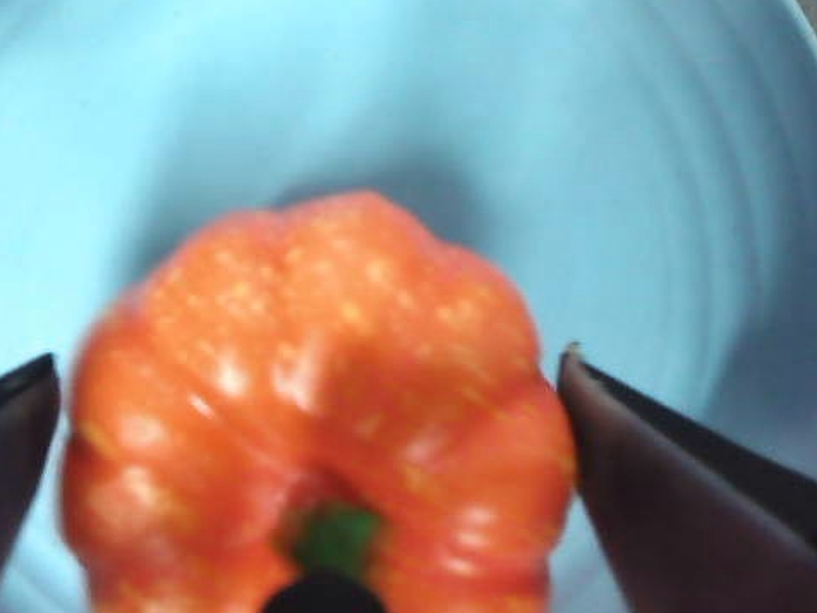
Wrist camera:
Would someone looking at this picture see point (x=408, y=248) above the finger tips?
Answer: Yes.
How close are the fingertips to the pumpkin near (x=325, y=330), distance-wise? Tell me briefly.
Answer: About 2.9 cm.
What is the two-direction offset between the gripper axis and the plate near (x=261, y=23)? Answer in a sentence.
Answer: You'd move 1.0 cm left and 5.3 cm up.
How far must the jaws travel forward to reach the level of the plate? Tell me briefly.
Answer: Still 5.3 cm.
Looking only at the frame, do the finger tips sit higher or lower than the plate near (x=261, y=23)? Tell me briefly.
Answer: The finger tips are lower in the frame.
